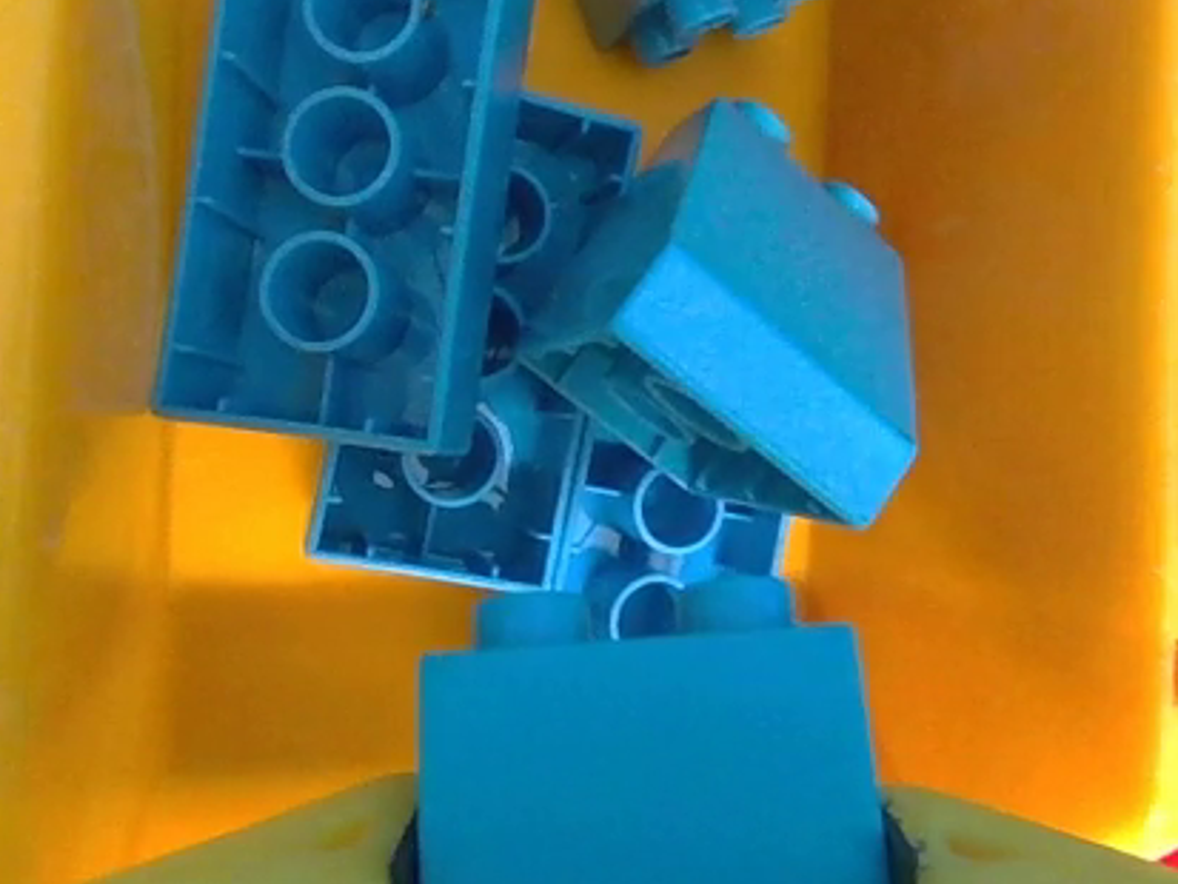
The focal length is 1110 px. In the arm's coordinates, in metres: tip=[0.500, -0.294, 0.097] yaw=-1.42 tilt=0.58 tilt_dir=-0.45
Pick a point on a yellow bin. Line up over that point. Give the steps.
Yellow bin: pixel (1013, 320)
Spot straight below the gripper: (656, 839)
Gap right in the image ≈ 0.052 m
Gap up in the image ≈ 0.048 m
Image right, in the arm's axes = (cos(yaw), sin(yaw)) = (cos(-1.42), sin(-1.42)) = (0.150, -0.989)
Image up, in the arm's axes = (-sin(yaw), cos(yaw)) = (0.989, 0.150)
Move = gap right * image right + gap up * image up = 0.052 * (0.150, -0.989) + 0.048 * (0.989, 0.150) = (0.055, -0.044) m
Goal = tip + move = (0.500, -0.294) + (0.055, -0.044) = (0.555, -0.338) m
Length of the move = sqrt(0.055^2 + (-0.044)^2) = 0.070 m
Lined up already (within 0.02 m)? 0.070 >= 0.02, so no
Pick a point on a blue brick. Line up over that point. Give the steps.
Blue brick: pixel (657, 862)
Spot straight below the gripper: (656, 839)
Gap right in the image ≈ -0.006 m
Gap up in the image ≈ 0.006 m (measured parallel to the ground, though from here the point appears below the landing spot)
Image right, in the arm's axes = (cos(yaw), sin(yaw)) = (cos(-1.42), sin(-1.42)) = (0.150, -0.989)
Image up, in the arm's axes = (-sin(yaw), cos(yaw)) = (0.989, 0.150)
Move = gap right * image right + gap up * image up = -0.006 * (0.150, -0.989) + 0.006 * (0.989, 0.150) = (0.005, 0.007) m
Goal = tip + move = (0.500, -0.294) + (0.005, 0.007) = (0.505, -0.287) m
Length of the move = sqrt(0.005^2 + 0.007^2) = 0.009 m
Lined up already (within 0.02 m)? 0.009 < 0.02, so yes
